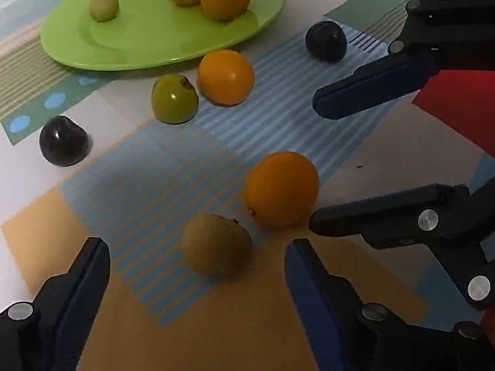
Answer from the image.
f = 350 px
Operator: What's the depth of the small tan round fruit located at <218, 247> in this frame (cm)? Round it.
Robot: About 13 cm from the camera.
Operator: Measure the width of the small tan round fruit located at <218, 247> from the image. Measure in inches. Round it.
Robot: About 1 in across.
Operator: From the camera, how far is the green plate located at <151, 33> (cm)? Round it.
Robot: About 27 cm.
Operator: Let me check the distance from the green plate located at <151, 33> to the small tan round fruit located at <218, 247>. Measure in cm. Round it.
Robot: That's roughly 20 cm.
